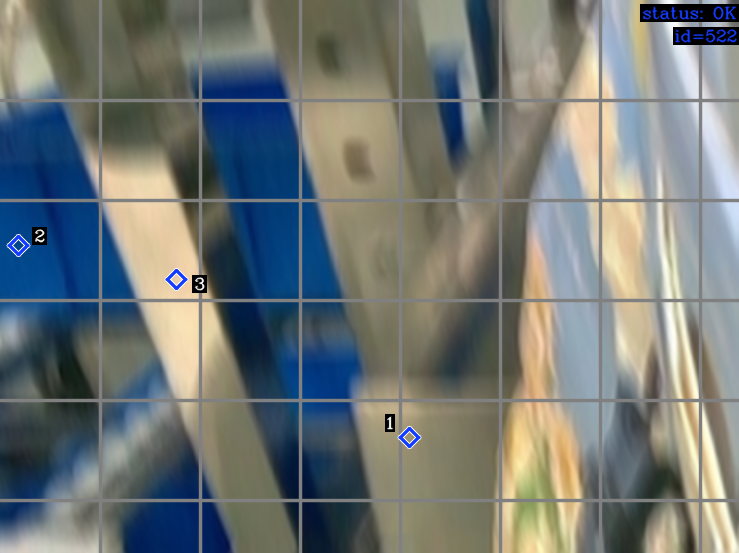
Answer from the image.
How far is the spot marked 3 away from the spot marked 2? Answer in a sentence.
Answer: The straight-line distance between the spot marked 3 and the spot marked 2 is 60.3 cm.
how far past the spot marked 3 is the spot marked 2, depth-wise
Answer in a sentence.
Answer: The distance from the camera to the spot marked 2 minus the distance to the spot marked 3 comes out to 55.9 cm.
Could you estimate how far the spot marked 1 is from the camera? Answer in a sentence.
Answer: Measured from the camera, the spot marked 1 is 41.4 cm away.
